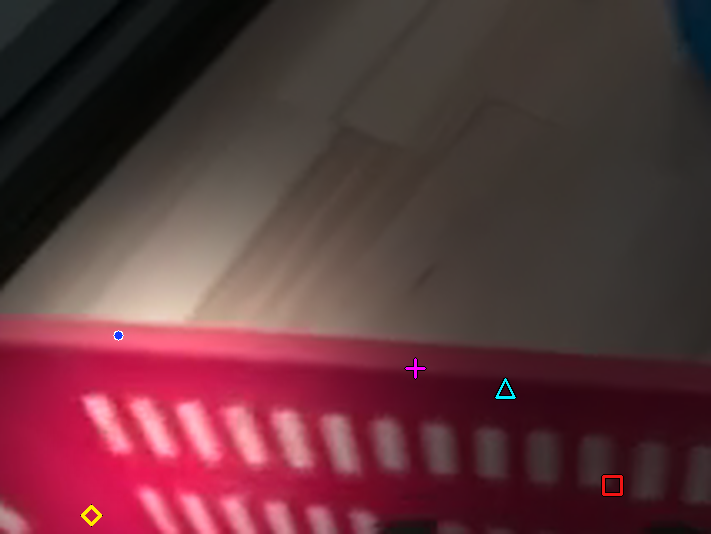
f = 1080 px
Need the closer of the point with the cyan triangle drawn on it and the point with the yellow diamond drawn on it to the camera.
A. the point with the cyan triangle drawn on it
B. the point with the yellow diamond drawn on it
A
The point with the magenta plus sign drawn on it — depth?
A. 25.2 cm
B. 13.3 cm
B
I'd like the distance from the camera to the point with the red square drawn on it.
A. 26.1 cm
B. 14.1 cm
B
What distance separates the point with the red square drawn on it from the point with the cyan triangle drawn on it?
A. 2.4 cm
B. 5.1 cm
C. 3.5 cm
A
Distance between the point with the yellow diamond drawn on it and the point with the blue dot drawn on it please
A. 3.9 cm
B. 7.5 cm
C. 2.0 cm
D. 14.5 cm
A
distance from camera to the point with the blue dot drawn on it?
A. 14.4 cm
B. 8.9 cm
A
